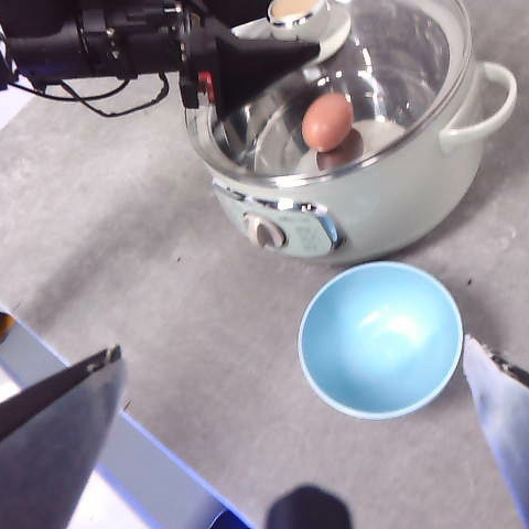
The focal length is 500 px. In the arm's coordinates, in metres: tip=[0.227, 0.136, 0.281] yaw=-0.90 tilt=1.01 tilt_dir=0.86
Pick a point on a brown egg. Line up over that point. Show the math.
Brown egg: pixel (327, 121)
Where the gripper would land: (407, 514)
Gap right in the picture: about -0.025 m
Gap up in the picture: about 0.302 m
Picture right, in the arm's axes = (cos(yaw), sin(yaw)) = (cos(-0.90), sin(-0.90)) = (0.622, -0.783)
Picture up, in the arm's axes = (-sin(yaw), cos(yaw)) = (0.783, 0.622)
Move = gap right * picture right + gap up * picture up = -0.025 * (0.622, -0.783) + 0.302 * (0.783, 0.622) = (0.221, 0.207) m
Goal = tip + move = (0.227, 0.136) + (0.221, 0.207) = (0.448, 0.343) m
Distance to move = sqrt(0.221^2 + 0.207^2) = 0.303 m
Lined up before the move (within 0.02 m)? 0.303 >= 0.02, so no
